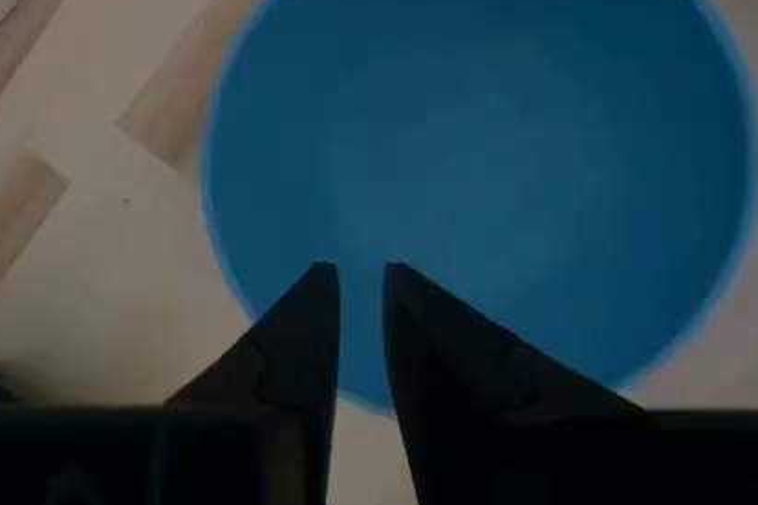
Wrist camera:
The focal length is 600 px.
Operator: Approach-axis distance from fingertips to the blue bowl located at (x=482, y=125), please.
Robot: 120 millimetres
Operator: Lateral offset, tool tip to the blue bowl located at (x=482, y=125)?
Robot: right: 52 millimetres
